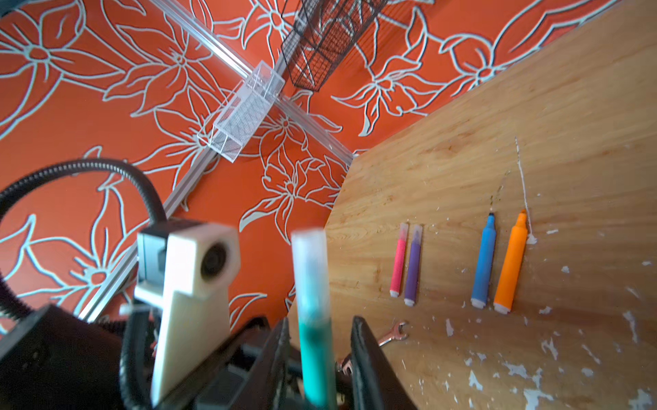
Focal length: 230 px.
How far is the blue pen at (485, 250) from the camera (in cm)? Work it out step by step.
True span ≈ 12.2 cm
Edge pixels: (478, 307), (491, 212)
Span in the image = sqrt((491 - 478)^2 + (307 - 212)^2) = 96 px
Depth = focal length * true span / span in the image = 230 * 12.2 / 96 = 29.2 cm
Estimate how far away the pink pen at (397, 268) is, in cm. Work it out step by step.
True span ≈ 13.5 cm
Edge pixels: (394, 296), (404, 223)
Span in the image = sqrt((404 - 394)^2 + (296 - 223)^2) = 74 px
Depth = focal length * true span / span in the image = 230 * 13.5 / 74 = 42.0 cm
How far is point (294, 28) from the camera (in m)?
0.57
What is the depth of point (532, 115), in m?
0.36
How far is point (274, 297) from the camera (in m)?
0.71
